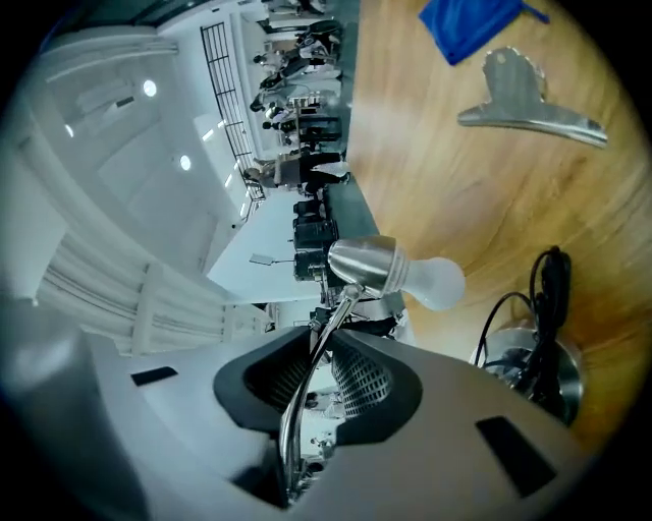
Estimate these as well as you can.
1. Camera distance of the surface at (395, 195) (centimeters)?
Looking through the camera, the surface at (395, 195) is about 35.7cm away.
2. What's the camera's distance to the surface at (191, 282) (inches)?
The surface at (191, 282) is at a depth of 69.1in.
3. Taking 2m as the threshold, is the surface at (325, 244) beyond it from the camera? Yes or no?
yes
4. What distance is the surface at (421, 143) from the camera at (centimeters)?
The surface at (421, 143) lies at roughly 23.0cm from the camera.
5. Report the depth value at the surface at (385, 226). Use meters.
The surface at (385, 226) lies at roughly 0.428m from the camera.
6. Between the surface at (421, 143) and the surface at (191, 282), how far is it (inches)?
In the real scene, the surface at (191, 282) and the surface at (421, 143) are separated by 104.2in, point to point.
